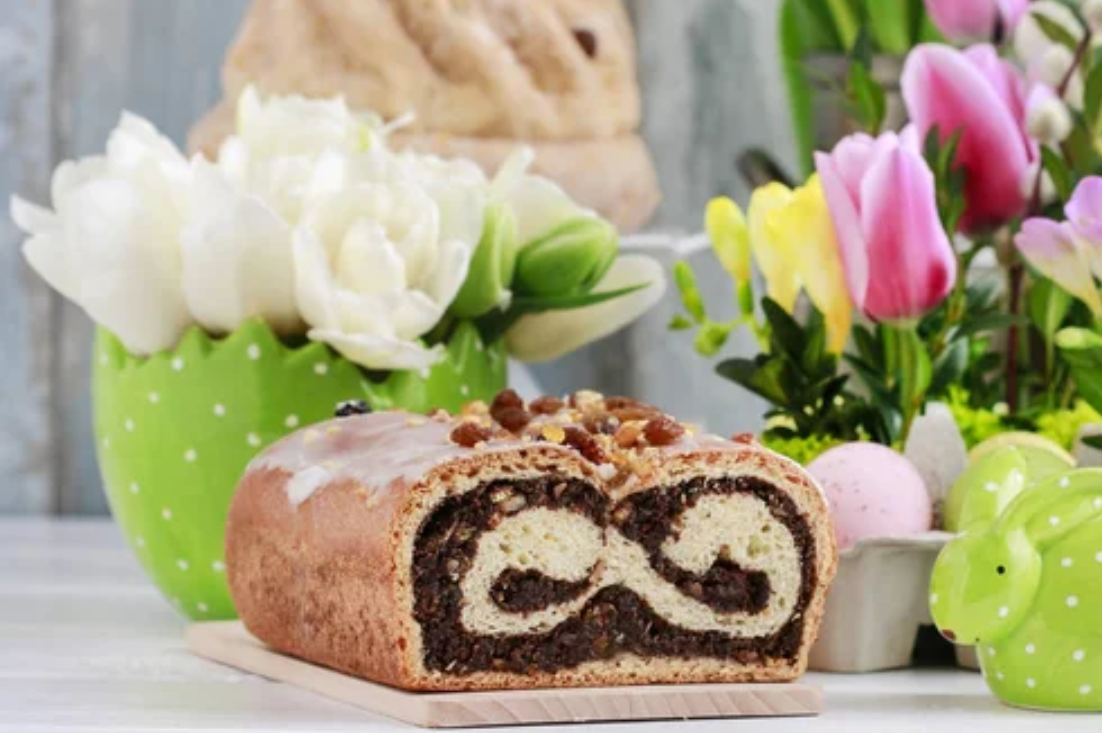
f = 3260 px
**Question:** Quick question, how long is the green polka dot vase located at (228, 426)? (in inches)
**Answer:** about 5.0 in

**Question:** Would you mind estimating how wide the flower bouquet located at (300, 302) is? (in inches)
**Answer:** about 6.5 in

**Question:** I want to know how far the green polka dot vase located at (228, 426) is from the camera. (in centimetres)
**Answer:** about 102.9 cm

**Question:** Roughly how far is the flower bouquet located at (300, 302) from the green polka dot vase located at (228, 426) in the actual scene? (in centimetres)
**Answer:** about 4.8 cm

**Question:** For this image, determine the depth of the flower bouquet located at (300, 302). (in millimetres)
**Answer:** about 1016 mm

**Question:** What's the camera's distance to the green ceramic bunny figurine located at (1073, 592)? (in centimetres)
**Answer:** about 88.5 cm

